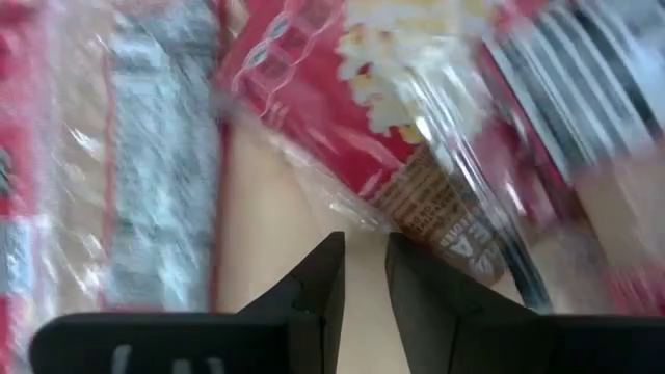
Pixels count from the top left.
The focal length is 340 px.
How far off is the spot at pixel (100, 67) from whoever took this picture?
4.7 in

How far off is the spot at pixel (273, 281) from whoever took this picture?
4.7 in

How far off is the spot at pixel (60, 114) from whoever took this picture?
4.8 in

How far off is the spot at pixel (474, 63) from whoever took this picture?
3.1 in

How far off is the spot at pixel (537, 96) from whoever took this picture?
2.9 in

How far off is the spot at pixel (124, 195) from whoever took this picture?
4.6 in

